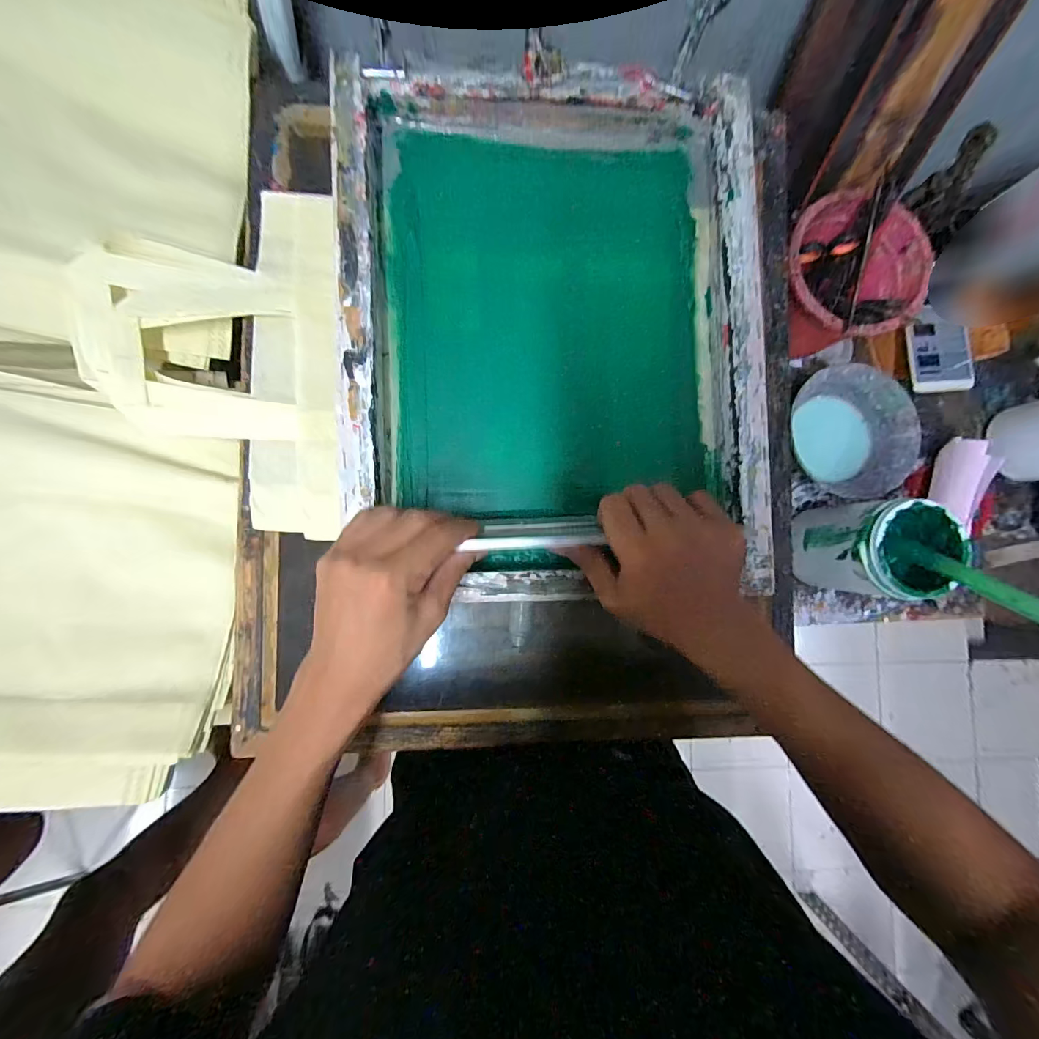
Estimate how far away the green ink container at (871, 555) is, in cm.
48.2
